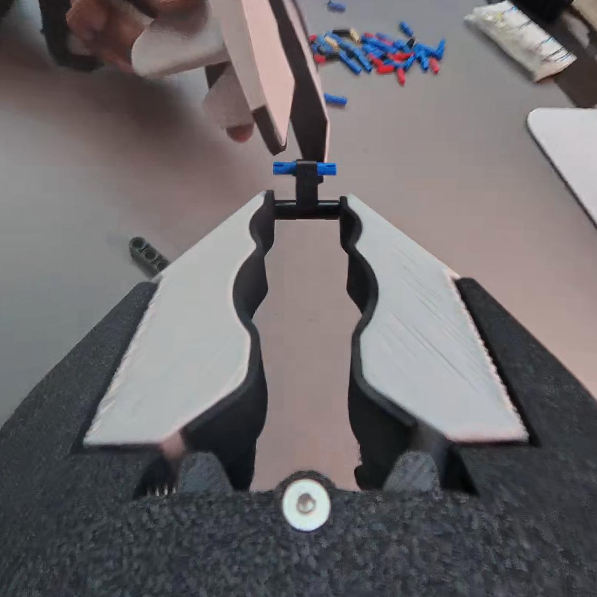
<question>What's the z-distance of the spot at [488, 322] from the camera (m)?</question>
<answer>around 0.084 metres</answer>
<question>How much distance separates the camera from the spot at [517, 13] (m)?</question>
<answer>around 0.406 metres</answer>
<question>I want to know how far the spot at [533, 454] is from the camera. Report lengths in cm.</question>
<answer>around 6.5 centimetres</answer>
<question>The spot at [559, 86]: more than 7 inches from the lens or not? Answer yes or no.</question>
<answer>yes</answer>
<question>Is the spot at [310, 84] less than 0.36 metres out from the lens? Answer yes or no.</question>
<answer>yes</answer>
